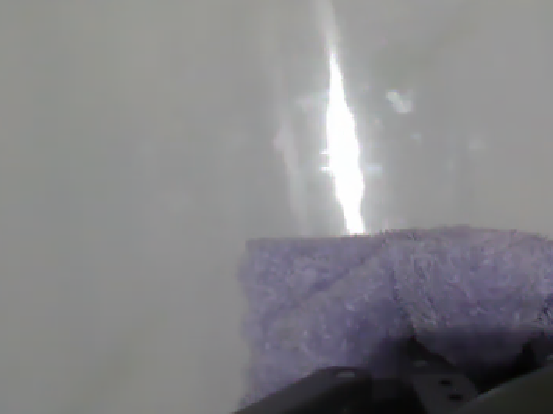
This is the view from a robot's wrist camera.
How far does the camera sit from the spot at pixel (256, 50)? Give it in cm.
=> 25.2 cm, roughly.
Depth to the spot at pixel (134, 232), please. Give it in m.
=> That's 0.253 m.
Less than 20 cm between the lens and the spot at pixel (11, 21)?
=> no
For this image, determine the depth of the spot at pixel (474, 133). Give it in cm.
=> It's roughly 24.1 cm from the lens.
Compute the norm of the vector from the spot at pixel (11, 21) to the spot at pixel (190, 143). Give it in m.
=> About 0.080 m, straight-line.
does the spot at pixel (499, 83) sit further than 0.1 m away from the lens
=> yes
